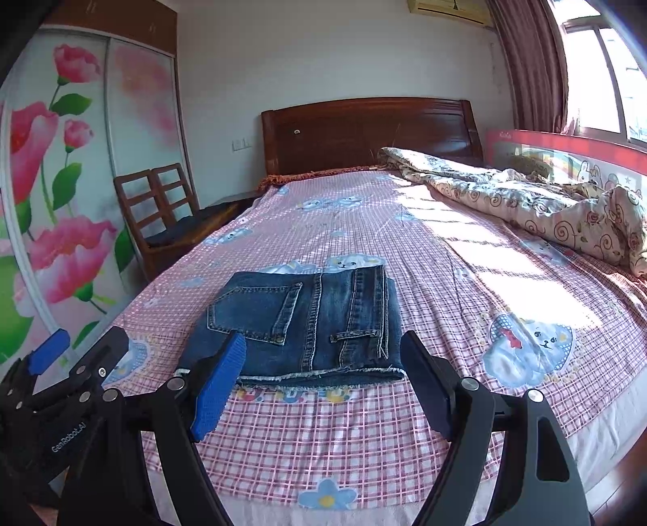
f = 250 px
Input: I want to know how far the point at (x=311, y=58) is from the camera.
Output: From the lens, the point at (x=311, y=58) is about 1445 mm away.
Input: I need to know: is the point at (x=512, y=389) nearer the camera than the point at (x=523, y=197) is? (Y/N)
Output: Y
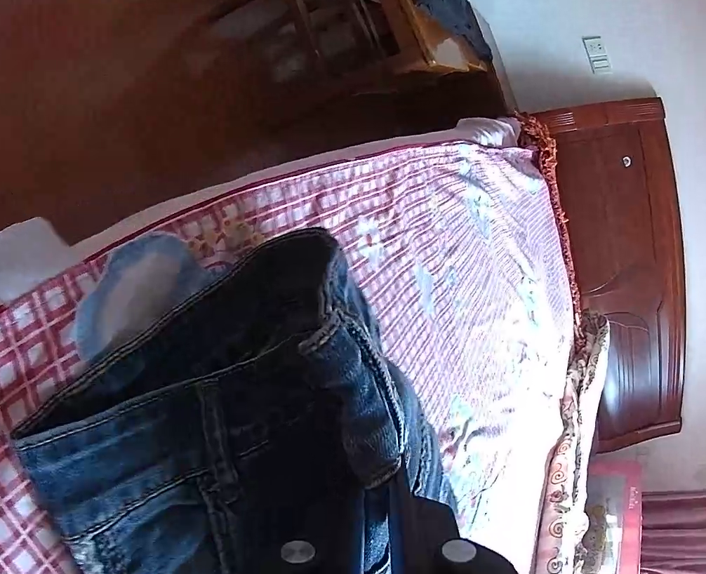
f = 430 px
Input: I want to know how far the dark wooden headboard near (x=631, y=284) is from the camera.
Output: From the lens, the dark wooden headboard near (x=631, y=284) is about 1650 mm away.
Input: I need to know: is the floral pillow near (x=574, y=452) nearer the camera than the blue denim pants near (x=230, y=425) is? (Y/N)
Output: N
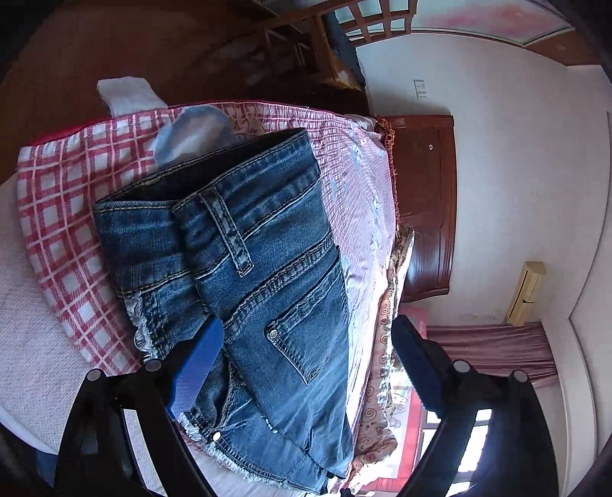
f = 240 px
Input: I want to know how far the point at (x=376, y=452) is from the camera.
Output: From the lens, the point at (x=376, y=452) is about 725 mm away.
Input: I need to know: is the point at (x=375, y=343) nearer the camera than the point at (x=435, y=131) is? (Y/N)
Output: Y
